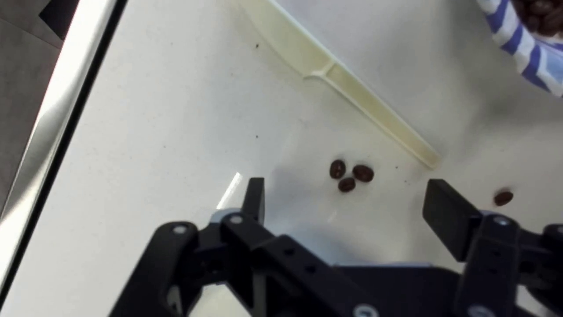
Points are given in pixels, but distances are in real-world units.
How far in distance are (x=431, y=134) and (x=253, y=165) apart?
0.10 m

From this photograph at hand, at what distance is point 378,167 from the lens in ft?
0.59

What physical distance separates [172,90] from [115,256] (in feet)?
0.34

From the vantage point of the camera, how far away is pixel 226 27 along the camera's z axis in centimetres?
15.1

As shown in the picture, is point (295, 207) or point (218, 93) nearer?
point (218, 93)

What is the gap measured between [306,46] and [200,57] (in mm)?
51

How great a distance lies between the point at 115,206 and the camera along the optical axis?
17.7 centimetres

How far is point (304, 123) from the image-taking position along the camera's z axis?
16.9cm

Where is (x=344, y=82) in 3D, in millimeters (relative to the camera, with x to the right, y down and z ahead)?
(31, -39, 163)

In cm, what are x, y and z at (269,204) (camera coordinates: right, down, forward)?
(-0.8, 2.5, 18.3)

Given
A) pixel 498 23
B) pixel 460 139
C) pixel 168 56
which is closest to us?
pixel 498 23

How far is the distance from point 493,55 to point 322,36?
88mm

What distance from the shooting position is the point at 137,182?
6.81 inches

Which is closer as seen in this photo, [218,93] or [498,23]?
[498,23]

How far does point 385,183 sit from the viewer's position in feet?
0.60

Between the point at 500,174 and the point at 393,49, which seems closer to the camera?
the point at 393,49

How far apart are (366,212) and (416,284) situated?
4.00 inches

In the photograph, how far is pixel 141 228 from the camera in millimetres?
182

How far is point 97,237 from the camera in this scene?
18.2 centimetres

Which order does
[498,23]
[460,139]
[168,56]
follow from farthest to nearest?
[460,139], [168,56], [498,23]

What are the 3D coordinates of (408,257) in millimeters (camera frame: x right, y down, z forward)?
(78, 62, 203)

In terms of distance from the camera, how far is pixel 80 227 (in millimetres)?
179

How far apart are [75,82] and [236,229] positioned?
11.3 centimetres
